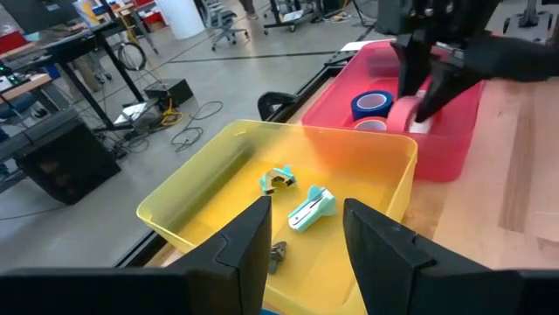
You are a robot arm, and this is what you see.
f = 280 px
[INFO] approach-axis distance from the gripper tips to the yellow bin at pixel [219, 166]: 27.8cm.
[INFO] the yellow bin at pixel [219, 166] left-right relation to gripper: Left.
